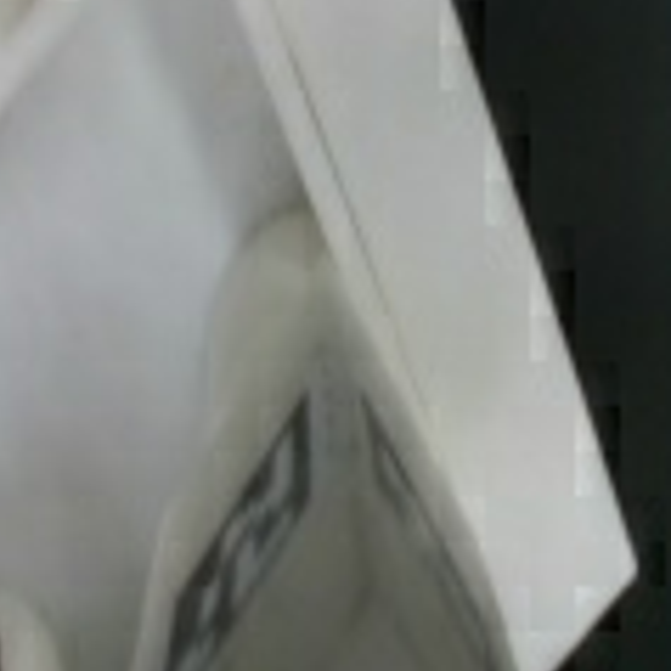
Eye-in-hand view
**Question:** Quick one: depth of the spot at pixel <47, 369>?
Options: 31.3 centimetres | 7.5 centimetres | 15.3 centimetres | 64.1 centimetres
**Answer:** 15.3 centimetres

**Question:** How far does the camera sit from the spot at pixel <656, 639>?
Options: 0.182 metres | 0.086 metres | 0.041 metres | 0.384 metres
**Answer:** 0.182 metres

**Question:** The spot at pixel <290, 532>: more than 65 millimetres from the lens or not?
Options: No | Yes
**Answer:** Yes

